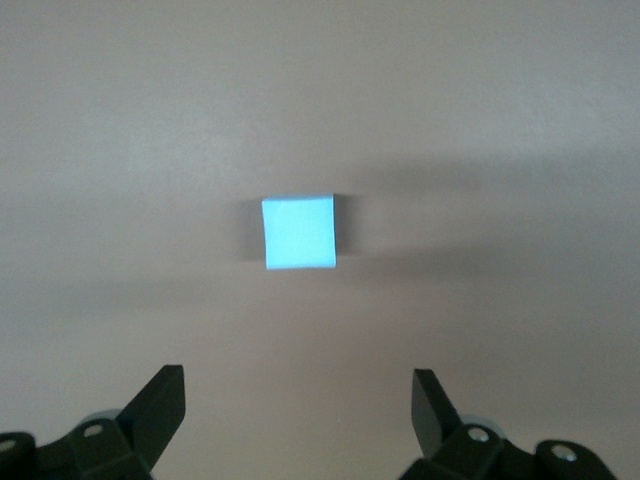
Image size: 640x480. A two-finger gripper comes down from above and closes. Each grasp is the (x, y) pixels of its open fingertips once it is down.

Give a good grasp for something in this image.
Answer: [[257, 229], [345, 227]]

